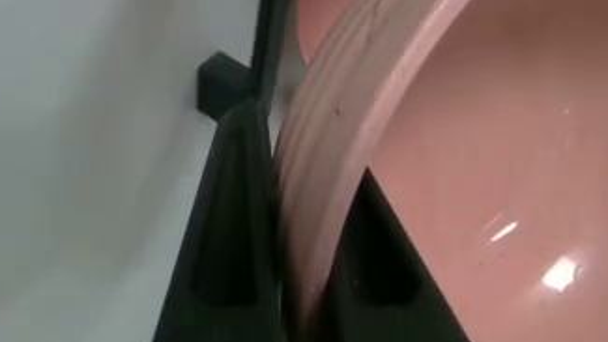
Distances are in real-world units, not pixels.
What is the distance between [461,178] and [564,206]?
1.38 inches

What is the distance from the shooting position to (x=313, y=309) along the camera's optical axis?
0.270 feet

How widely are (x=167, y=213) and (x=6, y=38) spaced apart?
96mm

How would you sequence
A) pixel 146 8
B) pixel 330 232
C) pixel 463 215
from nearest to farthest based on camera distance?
1. pixel 330 232
2. pixel 146 8
3. pixel 463 215

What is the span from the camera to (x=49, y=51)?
0.107 m

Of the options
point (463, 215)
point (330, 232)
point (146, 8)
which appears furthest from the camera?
point (463, 215)

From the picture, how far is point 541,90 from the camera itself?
0.540 feet

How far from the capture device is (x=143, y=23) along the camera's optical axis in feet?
0.410

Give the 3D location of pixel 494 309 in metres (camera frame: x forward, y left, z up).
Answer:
(0.178, -0.052, -0.038)

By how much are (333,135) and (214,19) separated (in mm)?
71

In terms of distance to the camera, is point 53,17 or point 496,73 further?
point 496,73

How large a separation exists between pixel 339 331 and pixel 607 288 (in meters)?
0.137

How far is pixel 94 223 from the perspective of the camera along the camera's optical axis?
0.502 ft

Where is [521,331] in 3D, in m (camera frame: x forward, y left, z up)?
(0.180, -0.060, -0.045)

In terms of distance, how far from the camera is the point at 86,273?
165 millimetres

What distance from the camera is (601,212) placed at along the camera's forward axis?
18.2 cm

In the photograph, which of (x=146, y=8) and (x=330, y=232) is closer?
(x=330, y=232)

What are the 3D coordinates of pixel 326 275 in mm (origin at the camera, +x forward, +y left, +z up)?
(83, -3, -14)

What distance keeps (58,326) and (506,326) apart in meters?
0.125

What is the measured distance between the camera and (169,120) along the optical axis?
15.6cm

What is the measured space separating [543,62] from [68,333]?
148mm

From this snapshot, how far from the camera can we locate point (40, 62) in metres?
0.107

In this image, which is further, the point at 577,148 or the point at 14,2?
the point at 577,148
